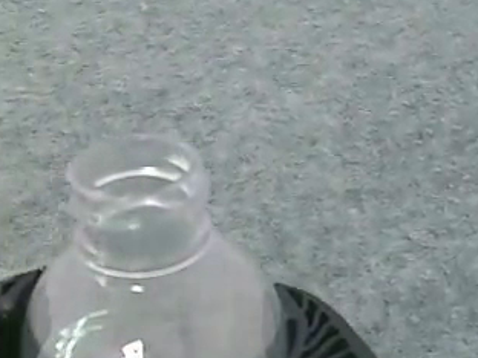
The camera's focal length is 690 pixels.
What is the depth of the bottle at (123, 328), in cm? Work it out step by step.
Actual span: about 4.2 cm
Edge pixels: (25, 328), (279, 328)
Span in the image = 279 - 25 = 254 px
Distance = focal length * actual span / span in the image = 690 * 4.2 / 254 = 11.4 cm
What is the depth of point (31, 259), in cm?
28.5
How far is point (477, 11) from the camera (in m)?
0.38
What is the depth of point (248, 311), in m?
0.11
